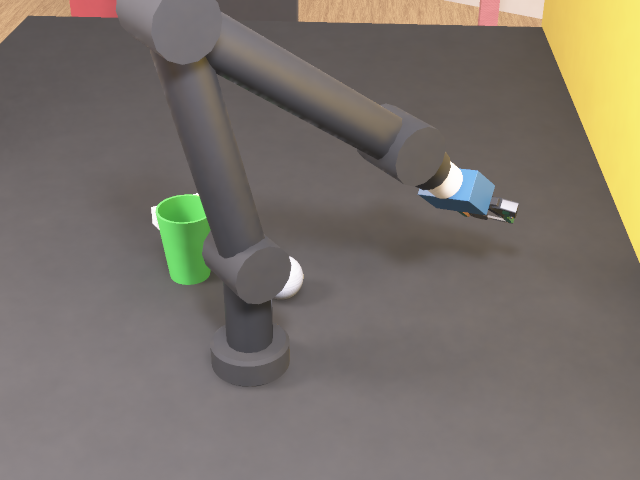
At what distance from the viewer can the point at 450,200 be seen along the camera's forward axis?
1.118 m

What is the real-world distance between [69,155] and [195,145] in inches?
27.58

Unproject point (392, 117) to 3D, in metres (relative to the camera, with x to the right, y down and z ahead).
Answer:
(0.075, -0.126, 0.995)

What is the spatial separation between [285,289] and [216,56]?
385mm

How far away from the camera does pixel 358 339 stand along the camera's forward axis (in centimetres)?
112.5

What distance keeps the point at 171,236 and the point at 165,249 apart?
33 mm

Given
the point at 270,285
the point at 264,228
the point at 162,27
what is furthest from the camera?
the point at 264,228

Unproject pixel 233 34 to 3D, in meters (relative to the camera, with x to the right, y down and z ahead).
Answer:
(-0.077, -0.182, 0.855)

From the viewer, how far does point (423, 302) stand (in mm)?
1189

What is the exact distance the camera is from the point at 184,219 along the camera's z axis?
123.4 cm

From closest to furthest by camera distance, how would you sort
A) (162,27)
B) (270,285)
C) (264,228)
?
(162,27)
(270,285)
(264,228)

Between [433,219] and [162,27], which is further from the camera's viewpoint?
[433,219]

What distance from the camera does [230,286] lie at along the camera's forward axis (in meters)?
0.989

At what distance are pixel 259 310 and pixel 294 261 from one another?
0.166 metres

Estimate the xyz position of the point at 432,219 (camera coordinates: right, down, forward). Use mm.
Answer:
(159, -29, 1363)

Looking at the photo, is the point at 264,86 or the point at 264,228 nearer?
the point at 264,86

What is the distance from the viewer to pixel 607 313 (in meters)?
1.170

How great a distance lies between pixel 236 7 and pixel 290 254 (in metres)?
1.570

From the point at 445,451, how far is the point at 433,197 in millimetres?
308

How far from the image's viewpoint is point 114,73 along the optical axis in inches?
72.15

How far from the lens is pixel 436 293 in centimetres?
120.6

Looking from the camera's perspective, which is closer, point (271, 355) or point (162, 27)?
point (162, 27)

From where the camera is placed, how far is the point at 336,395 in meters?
1.040
